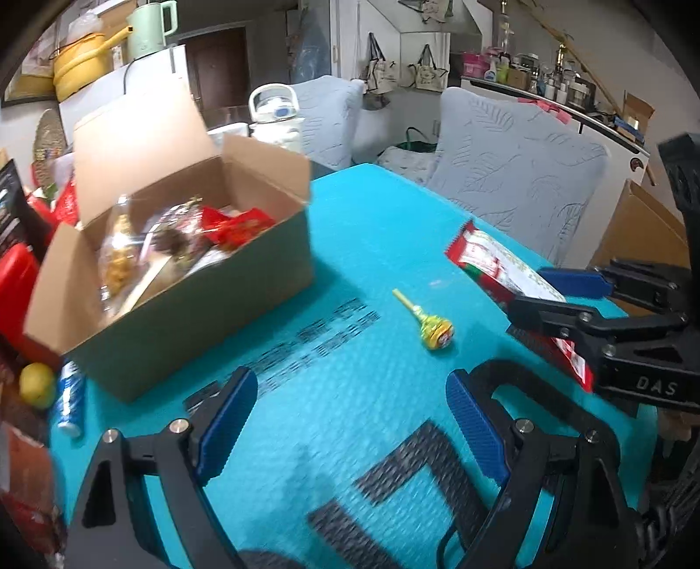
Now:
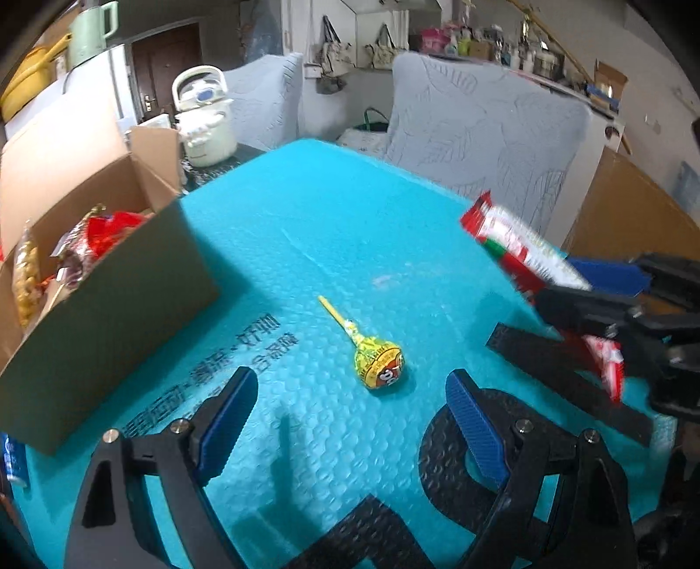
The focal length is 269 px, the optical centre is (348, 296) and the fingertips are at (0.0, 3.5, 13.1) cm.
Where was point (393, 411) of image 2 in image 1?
[444, 365]
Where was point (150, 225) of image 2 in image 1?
[282, 225]
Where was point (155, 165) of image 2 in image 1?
[268, 174]
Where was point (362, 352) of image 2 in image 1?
[426, 325]
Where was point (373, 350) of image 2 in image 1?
[434, 324]
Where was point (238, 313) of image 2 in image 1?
[331, 296]
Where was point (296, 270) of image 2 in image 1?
[373, 269]
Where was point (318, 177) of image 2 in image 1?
[384, 199]
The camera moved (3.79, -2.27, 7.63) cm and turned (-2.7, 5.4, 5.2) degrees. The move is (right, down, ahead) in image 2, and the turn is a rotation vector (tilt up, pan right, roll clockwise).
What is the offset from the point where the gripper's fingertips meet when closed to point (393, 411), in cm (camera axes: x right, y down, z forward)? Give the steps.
Match in image 1: (444, 365)
Lens distortion: small
With the camera's turn undone = (444, 365) rotated by (2.7, -5.4, -5.2) degrees = (420, 342)
Shift in y = 342 − 411 = -69 px
Pixels from centre = 342 − 296 = 46 px
Depth = (focal length × move down − pixels from centre × move ahead) ÷ shift = (269 × (-2.27) − 46 × 7.63) ÷ (-69) = (-610.63 − 350.98) ÷ (-69) = -961.61 ÷ (-69) = 13.9 cm
Right of the camera ≈ 2.5 cm
Down from the camera ≈ 6.4 cm
Offset = (right, down, depth) − fingertips = (2.5, 6.4, 13.9) − (0.0, 3.5, 13.1) = (2.5, 2.9, 0.8) cm
Between the fingers? no
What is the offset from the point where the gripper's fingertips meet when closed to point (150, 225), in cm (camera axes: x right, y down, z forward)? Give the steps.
Match in image 1: (282, 225)
Lens distortion: too large to triangulate
Depth ≈ 11.1 cm
Right of the camera ≈ -10.6 cm
Down from the camera ≈ -3.8 cm
Offset = (right, down, depth) − fingertips = (-10.6, -3.8, 11.1) − (0.0, 3.5, 13.1) = (-10.6, -7.3, -2.0) cm
Between the fingers? no
